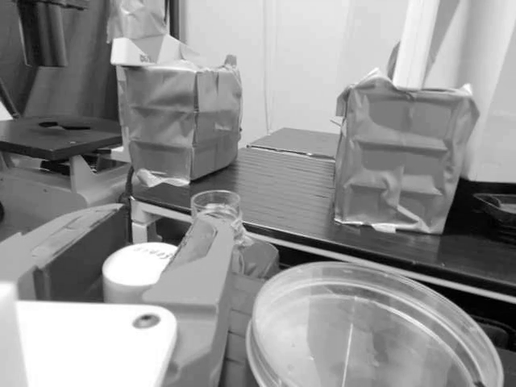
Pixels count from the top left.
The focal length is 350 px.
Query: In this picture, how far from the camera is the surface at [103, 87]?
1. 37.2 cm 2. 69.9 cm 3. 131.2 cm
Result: 3. 131.2 cm
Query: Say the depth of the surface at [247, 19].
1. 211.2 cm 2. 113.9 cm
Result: 2. 113.9 cm
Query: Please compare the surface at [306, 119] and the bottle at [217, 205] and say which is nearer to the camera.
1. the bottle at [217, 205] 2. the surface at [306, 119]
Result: 1. the bottle at [217, 205]
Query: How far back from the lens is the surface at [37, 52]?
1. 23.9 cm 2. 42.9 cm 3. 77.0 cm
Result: 2. 42.9 cm
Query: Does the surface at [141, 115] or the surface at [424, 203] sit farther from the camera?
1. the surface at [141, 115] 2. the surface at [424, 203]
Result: 1. the surface at [141, 115]
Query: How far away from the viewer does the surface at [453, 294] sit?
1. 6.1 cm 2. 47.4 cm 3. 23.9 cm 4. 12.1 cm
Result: 3. 23.9 cm
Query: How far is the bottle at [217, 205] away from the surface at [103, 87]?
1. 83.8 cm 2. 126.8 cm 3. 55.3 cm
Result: 2. 126.8 cm
